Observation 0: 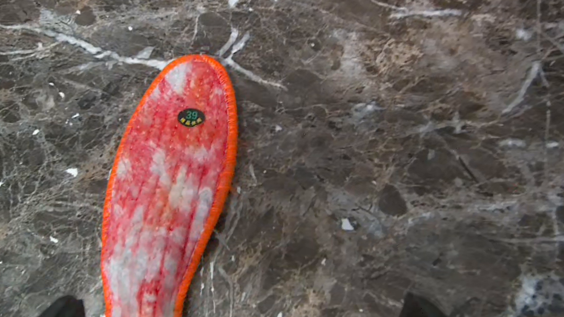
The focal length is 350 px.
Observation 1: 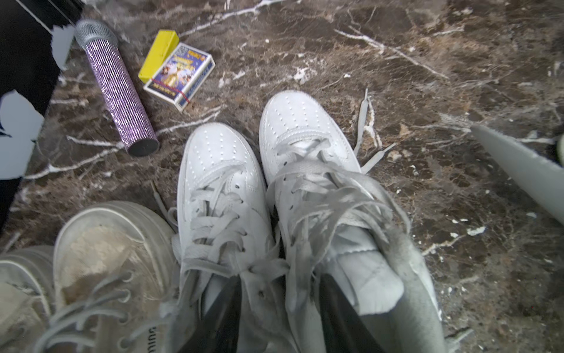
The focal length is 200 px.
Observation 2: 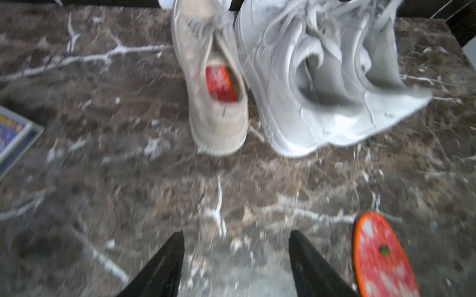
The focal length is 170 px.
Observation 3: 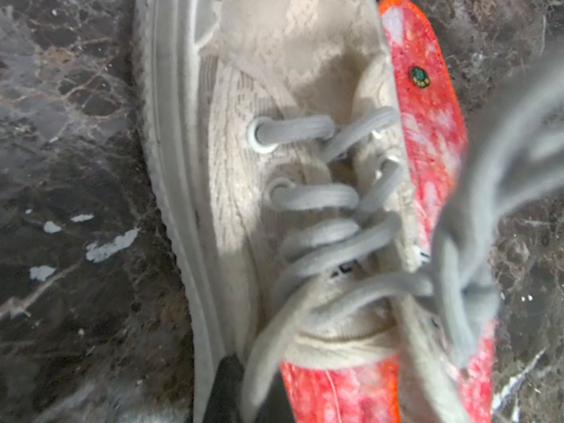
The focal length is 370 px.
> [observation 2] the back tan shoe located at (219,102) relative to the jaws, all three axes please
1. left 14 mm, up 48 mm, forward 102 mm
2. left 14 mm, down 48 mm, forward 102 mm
1
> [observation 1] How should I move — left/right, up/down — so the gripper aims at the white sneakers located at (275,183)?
Left 2 mm, up 11 mm
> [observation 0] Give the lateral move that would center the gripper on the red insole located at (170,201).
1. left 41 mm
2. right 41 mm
1
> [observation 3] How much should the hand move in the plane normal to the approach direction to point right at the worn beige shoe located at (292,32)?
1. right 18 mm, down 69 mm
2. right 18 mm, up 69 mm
2
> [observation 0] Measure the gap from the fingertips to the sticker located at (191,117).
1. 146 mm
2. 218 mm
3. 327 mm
1
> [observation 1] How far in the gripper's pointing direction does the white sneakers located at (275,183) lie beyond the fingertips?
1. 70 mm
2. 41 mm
1
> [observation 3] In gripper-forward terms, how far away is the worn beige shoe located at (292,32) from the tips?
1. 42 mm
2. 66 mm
2
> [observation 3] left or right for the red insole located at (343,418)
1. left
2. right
2
